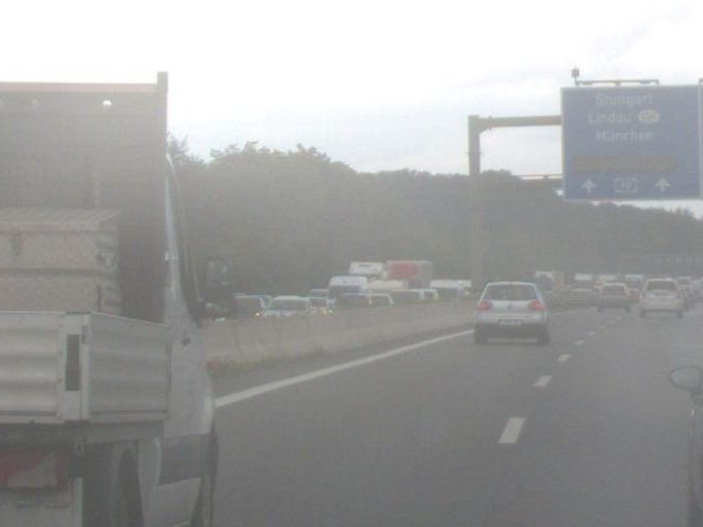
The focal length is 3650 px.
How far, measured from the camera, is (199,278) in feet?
54.1

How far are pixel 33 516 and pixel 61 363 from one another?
0.54 m

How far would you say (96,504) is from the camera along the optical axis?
13.6 meters

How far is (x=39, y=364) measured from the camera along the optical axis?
39.0ft

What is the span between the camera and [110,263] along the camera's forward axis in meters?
14.6

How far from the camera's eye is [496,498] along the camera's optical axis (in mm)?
25251

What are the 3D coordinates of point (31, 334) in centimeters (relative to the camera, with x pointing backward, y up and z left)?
(-1186, -23, 104)

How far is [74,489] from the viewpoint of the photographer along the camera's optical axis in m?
12.2

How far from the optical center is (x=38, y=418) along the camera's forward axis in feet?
39.0

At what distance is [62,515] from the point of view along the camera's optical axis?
503 inches

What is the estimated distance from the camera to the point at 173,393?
15.7 meters

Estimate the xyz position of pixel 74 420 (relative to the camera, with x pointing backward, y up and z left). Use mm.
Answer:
(-12265, -520, 927)

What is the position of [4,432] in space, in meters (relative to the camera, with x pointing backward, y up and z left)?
(-11.85, -0.54, 1.12)

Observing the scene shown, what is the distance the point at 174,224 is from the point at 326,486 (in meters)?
10.2
